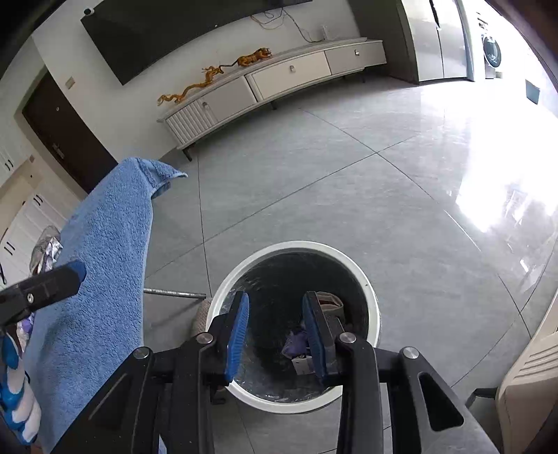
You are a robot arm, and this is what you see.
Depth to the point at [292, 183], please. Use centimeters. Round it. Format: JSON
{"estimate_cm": 82}
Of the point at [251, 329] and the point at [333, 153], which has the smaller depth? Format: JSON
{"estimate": "point at [251, 329]"}
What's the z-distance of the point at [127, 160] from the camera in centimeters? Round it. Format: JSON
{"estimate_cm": 35}
